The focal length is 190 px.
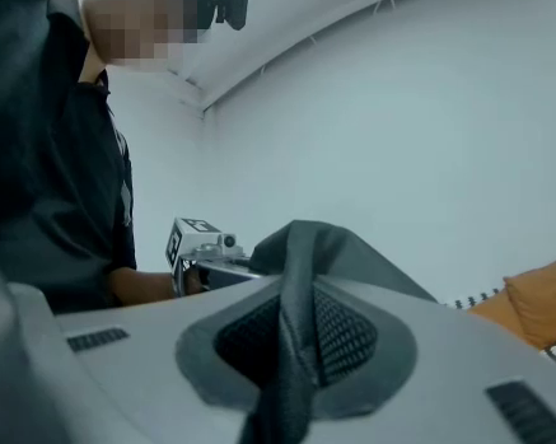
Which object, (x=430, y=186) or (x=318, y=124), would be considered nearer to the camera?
(x=430, y=186)

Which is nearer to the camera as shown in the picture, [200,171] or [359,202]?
[359,202]

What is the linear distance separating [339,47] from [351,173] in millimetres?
992

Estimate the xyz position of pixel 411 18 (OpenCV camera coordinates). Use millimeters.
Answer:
(907, -1346, 663)

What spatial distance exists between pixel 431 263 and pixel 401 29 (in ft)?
4.854

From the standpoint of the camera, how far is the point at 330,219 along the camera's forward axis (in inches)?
41.94

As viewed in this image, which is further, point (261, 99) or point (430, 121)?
point (261, 99)

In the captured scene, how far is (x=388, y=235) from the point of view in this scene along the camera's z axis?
881 mm

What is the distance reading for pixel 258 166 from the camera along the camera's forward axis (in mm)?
1379

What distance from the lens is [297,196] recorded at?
1.188 m

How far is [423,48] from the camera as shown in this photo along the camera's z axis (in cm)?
67.5

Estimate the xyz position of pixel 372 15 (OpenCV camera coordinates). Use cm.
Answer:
(68.9, -150.8, 82.0)

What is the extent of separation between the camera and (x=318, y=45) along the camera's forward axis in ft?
3.583

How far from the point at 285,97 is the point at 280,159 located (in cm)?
51.4

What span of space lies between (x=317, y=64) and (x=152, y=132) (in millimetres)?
1433

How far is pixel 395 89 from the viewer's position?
0.818 metres

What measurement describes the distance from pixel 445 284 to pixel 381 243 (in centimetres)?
37.4

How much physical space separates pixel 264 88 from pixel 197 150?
850 millimetres

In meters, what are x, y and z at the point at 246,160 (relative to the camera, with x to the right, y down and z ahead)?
(-0.257, -0.472, 1.456)

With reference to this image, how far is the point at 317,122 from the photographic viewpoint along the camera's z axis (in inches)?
43.77

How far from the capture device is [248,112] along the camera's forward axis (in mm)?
1475
